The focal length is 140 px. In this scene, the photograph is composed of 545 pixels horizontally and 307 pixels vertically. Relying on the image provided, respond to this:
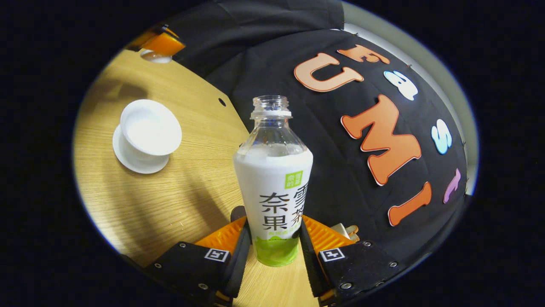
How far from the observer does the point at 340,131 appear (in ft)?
1.462

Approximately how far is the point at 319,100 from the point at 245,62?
1.293 ft

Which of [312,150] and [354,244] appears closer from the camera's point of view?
[354,244]

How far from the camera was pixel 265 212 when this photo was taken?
0.095m

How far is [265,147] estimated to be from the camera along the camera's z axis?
8.6 centimetres

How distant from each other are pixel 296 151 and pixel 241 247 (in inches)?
3.68

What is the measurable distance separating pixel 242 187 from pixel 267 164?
1.25 inches

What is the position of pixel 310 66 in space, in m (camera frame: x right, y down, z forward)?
(0.167, -0.461, 0.461)

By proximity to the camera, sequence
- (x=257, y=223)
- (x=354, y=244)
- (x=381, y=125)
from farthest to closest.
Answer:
(x=381, y=125) > (x=257, y=223) > (x=354, y=244)

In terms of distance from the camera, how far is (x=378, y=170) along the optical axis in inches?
15.58

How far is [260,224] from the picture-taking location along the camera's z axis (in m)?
0.101

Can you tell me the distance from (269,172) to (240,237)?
0.242 ft

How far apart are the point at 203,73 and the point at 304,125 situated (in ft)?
2.048

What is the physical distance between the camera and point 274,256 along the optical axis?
4.34 inches

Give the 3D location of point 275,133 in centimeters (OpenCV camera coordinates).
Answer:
(0.1, -1.9, 9.2)

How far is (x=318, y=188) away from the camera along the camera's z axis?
0.480m

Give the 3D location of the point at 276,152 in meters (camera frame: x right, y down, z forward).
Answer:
(0.002, -0.003, 0.084)

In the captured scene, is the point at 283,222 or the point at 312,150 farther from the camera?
the point at 312,150

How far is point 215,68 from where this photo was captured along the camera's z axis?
1.652ft

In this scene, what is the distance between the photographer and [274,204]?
0.299ft

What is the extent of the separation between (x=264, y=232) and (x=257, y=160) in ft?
0.257

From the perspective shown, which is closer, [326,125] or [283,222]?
[283,222]

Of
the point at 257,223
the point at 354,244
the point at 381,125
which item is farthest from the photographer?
the point at 381,125
